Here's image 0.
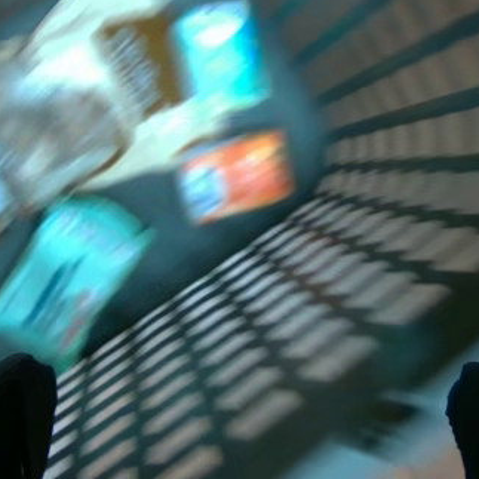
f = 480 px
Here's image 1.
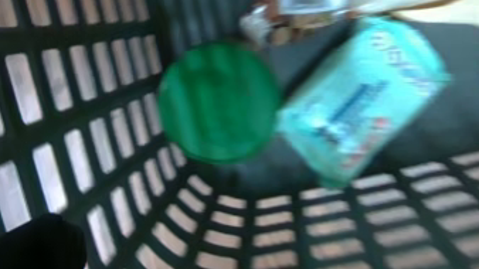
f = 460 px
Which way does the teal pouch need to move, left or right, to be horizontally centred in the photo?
left
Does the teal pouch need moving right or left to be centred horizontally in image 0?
right
